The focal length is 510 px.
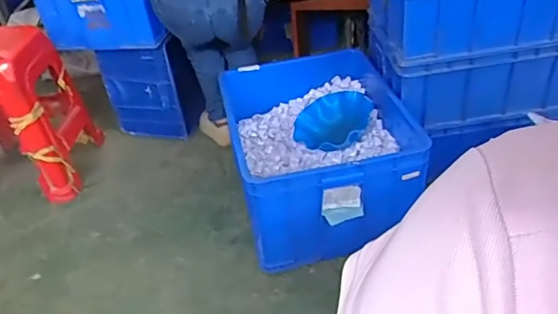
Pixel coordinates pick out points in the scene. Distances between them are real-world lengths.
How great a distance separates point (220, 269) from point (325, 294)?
1.068 ft

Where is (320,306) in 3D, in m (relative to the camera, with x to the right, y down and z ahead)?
(0.108, 0.389, 1.328)

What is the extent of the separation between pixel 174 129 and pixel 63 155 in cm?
41.5

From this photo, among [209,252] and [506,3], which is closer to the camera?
[506,3]

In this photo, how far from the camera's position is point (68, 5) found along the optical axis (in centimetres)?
165.4

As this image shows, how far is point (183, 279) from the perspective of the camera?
145.9 centimetres

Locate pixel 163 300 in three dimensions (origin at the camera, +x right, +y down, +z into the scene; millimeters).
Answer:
(-319, 397, 1413)

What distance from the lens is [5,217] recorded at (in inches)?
66.27

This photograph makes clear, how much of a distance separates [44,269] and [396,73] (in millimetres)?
1184

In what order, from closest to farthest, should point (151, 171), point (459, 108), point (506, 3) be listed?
point (506, 3) → point (459, 108) → point (151, 171)

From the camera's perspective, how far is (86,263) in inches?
60.51

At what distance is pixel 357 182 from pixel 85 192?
1.000 meters

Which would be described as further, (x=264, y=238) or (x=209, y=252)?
(x=209, y=252)

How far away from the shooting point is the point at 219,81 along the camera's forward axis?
1.663m

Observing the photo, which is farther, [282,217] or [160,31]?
[160,31]

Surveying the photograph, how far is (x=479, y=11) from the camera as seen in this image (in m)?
1.339

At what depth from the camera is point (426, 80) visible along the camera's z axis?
4.717 feet

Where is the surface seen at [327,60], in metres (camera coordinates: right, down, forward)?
(0.163, -0.320, 1.705)

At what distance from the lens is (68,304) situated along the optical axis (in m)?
1.446

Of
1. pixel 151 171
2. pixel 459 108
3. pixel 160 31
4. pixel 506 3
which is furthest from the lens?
pixel 151 171

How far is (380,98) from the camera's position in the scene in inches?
63.03

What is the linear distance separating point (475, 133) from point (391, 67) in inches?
13.29

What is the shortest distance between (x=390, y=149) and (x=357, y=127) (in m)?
0.152
